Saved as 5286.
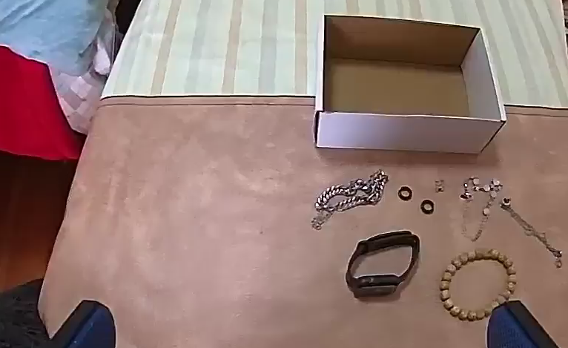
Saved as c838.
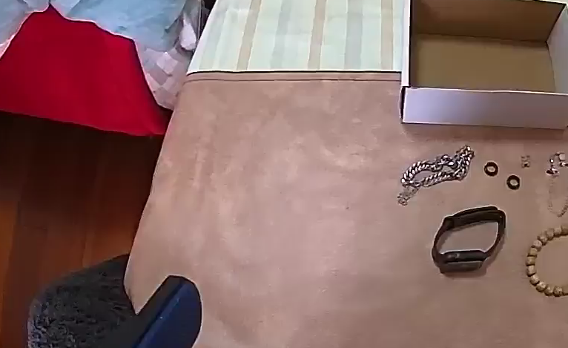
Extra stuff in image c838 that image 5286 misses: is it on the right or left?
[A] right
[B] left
[B] left
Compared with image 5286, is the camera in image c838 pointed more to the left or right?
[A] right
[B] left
[B] left
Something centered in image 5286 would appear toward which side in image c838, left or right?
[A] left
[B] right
[B] right
